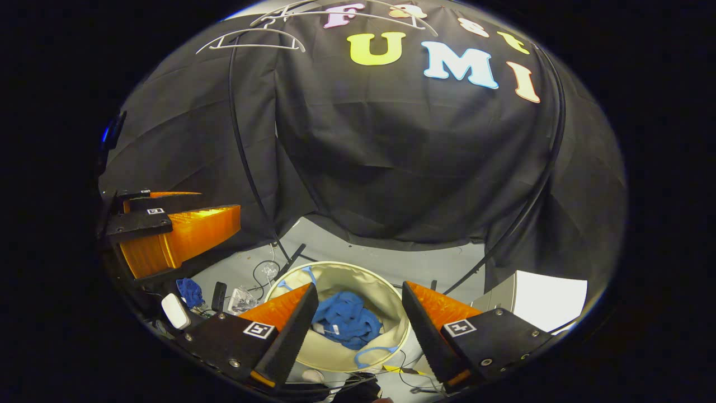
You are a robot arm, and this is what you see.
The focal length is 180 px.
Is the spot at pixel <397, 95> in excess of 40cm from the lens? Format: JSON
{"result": true}

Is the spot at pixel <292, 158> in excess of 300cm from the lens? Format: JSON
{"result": false}

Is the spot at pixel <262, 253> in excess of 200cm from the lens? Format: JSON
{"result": false}

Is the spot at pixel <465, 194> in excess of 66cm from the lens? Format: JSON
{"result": true}

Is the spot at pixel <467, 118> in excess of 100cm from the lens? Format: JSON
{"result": false}

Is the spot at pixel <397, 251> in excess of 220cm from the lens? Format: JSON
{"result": false}

